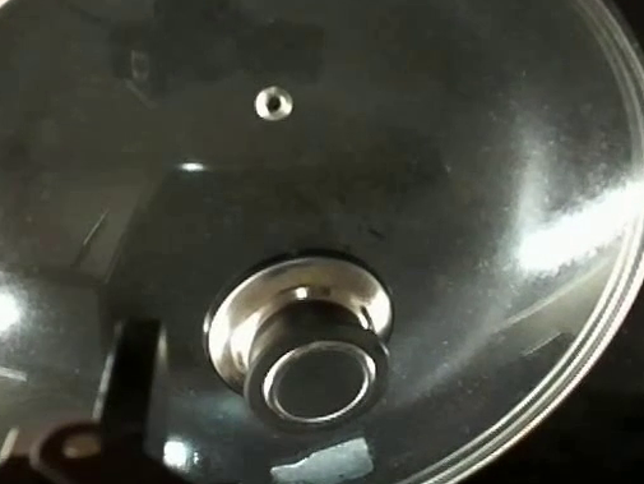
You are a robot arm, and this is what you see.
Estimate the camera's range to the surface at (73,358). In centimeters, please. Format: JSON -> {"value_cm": 30.7}
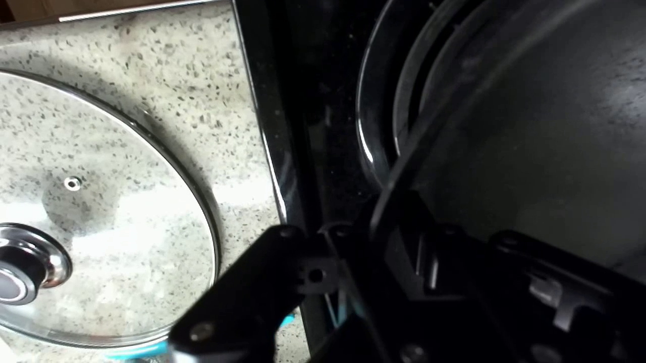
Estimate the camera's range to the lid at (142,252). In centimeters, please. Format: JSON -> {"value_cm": 30.7}
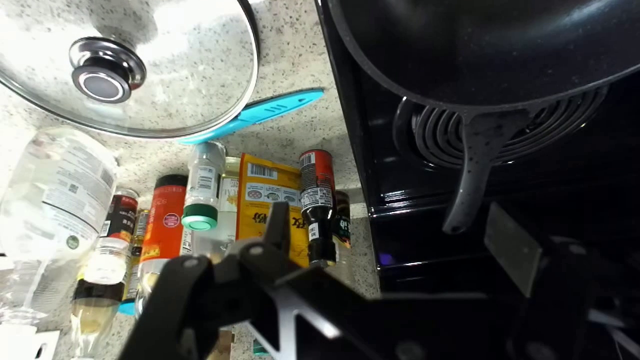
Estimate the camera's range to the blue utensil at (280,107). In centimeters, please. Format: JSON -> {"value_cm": 42.9}
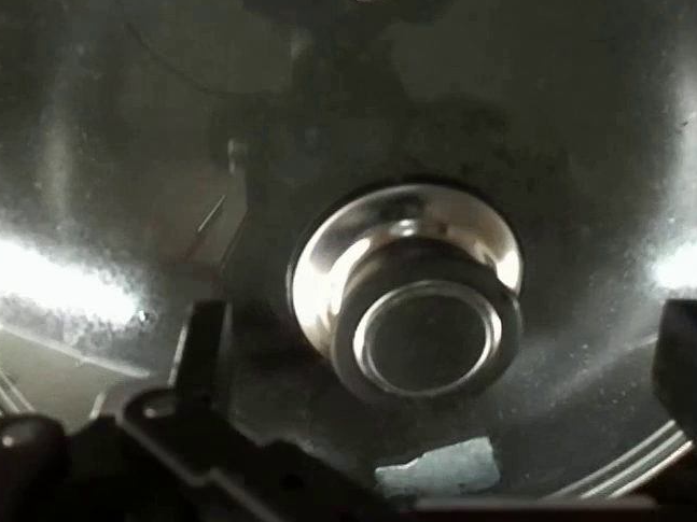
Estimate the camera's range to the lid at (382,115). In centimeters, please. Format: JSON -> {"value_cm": 19.2}
